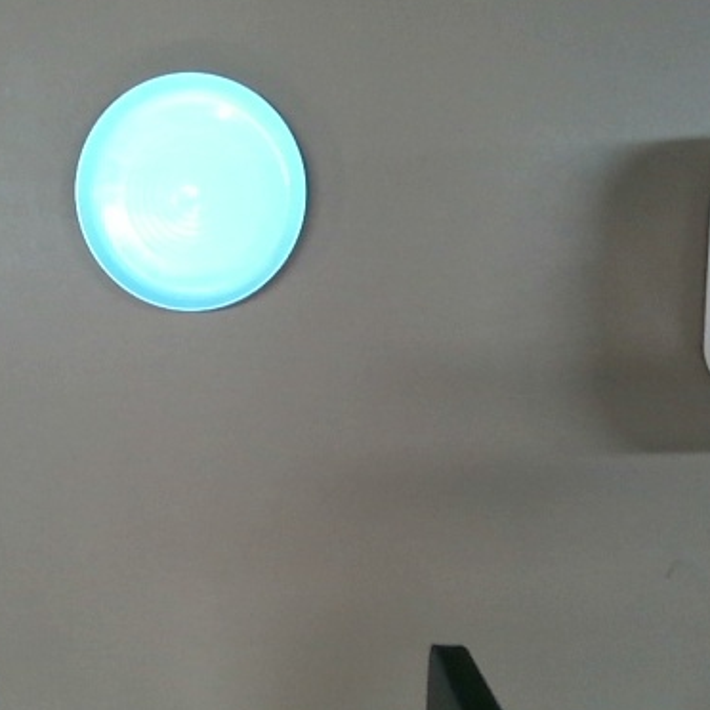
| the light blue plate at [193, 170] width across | 184 mm |
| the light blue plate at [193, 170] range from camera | 598 mm |
